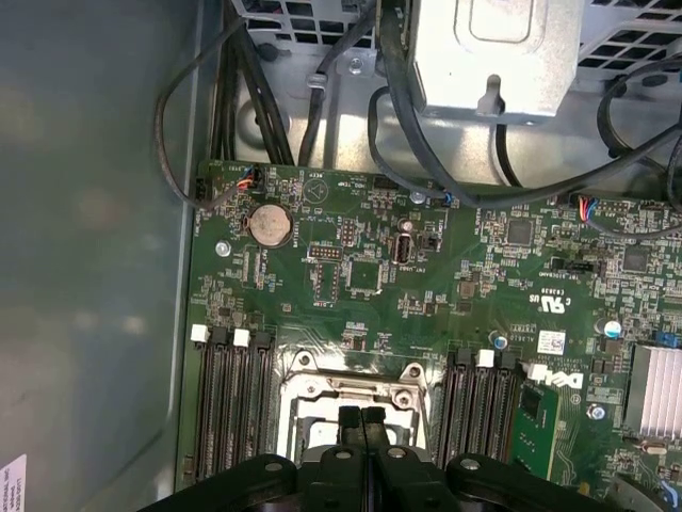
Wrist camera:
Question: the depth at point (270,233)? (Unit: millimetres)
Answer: approximately 206 mm

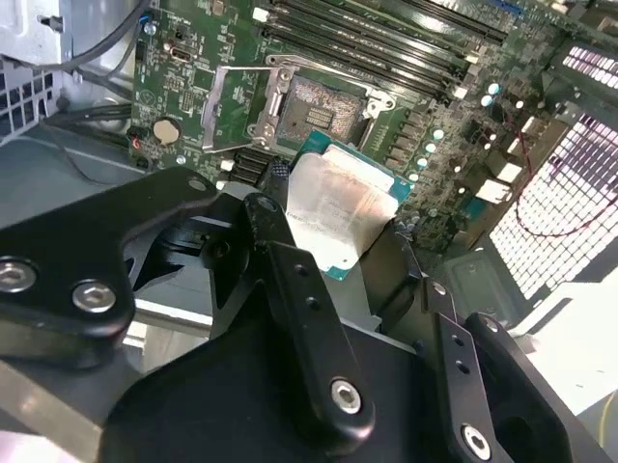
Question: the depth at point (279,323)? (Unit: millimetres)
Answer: approximately 75 mm

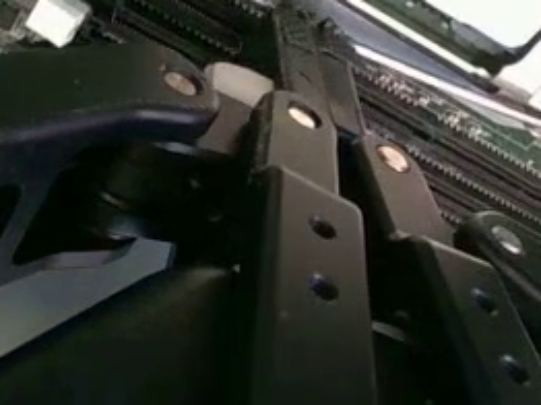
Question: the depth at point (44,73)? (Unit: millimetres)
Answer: approximately 96 mm

